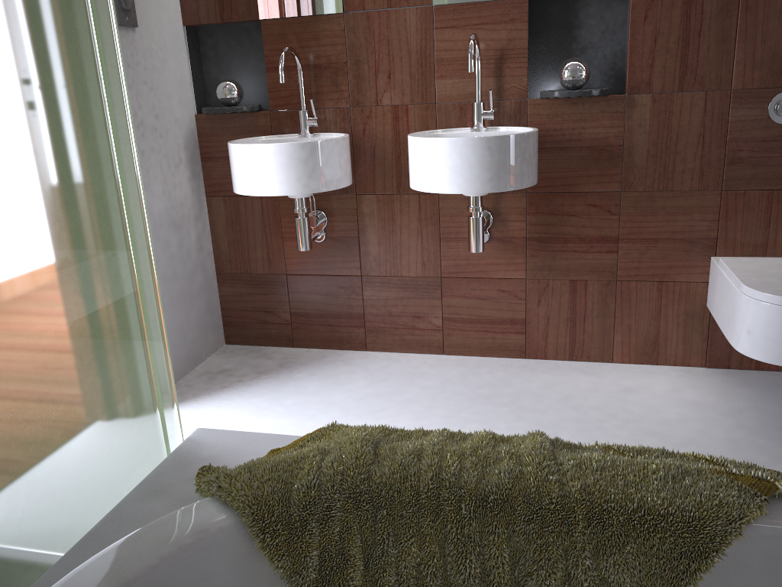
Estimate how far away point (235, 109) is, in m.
2.560
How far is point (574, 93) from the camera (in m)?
2.248
